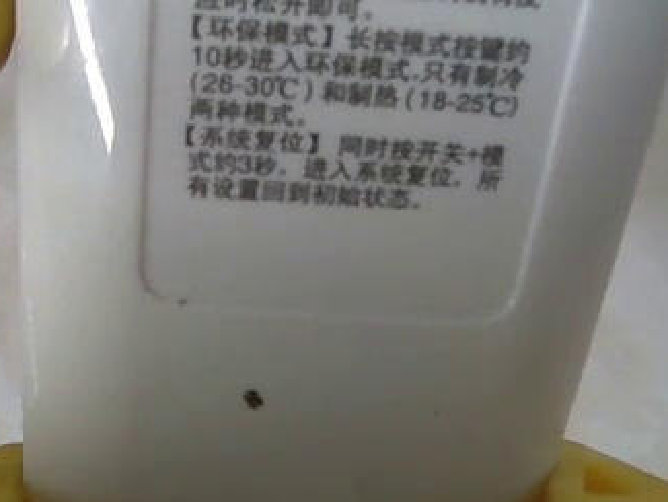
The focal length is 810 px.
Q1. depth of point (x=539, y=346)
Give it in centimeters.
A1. 7.2 centimeters or so.

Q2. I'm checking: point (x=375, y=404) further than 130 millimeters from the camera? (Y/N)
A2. N

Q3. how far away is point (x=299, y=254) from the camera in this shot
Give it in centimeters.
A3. 6.5 centimeters or so.

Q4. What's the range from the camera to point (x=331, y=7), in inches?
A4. Close to 2.3 inches.

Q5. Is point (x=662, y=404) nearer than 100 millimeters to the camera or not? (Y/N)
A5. N

